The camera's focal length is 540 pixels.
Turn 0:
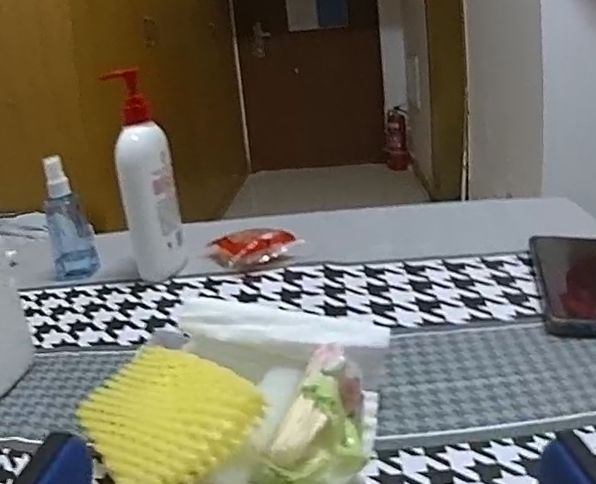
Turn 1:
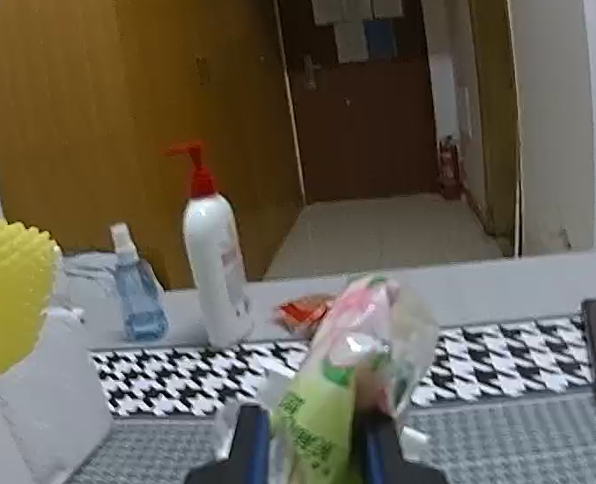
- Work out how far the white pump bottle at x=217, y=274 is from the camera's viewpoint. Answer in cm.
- Approximately 50 cm.
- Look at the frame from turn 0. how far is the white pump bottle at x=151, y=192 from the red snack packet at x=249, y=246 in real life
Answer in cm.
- Approximately 10 cm.
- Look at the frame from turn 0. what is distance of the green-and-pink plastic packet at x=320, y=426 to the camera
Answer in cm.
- Approximately 23 cm.
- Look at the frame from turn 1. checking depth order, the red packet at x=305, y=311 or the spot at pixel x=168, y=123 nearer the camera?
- The red packet at x=305, y=311.
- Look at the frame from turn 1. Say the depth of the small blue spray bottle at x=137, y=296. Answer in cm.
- Approximately 56 cm.
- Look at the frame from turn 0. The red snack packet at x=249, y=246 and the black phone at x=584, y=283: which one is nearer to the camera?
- The black phone.
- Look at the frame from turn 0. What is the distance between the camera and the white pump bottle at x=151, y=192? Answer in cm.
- Approximately 47 cm.
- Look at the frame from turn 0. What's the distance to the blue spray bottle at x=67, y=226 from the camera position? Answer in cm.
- Approximately 52 cm.
